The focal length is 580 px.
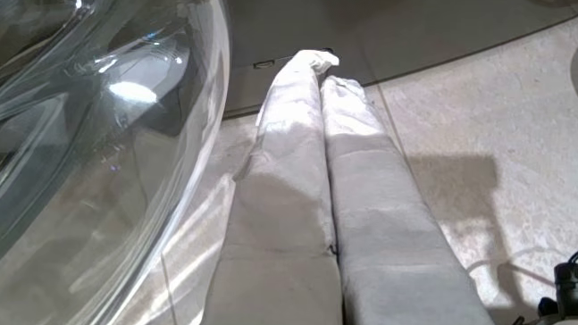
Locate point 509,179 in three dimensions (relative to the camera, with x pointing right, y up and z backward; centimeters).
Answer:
(28.6, -2.1, -77.2)

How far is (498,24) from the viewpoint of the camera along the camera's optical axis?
2.481 feet

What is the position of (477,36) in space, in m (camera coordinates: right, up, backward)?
(0.248, 0.168, -0.768)

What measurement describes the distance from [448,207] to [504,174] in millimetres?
91

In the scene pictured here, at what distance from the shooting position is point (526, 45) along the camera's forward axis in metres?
0.841

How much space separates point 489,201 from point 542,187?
7.5cm

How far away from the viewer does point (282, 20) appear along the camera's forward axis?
1.920 ft

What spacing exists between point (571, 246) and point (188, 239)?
47.8 centimetres

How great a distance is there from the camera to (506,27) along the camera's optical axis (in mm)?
772

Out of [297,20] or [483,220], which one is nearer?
[297,20]

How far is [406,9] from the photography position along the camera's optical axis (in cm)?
63.6

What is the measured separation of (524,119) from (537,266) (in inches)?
7.85

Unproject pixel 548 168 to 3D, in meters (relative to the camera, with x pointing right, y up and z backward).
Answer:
(0.341, -0.007, -0.779)

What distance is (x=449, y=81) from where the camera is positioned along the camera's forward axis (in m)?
0.816

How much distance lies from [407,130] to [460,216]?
130 mm

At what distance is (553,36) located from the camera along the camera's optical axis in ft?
2.779

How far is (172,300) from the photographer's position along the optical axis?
697 mm

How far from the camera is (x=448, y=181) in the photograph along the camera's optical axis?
30.15 inches

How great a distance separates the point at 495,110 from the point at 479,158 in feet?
0.254
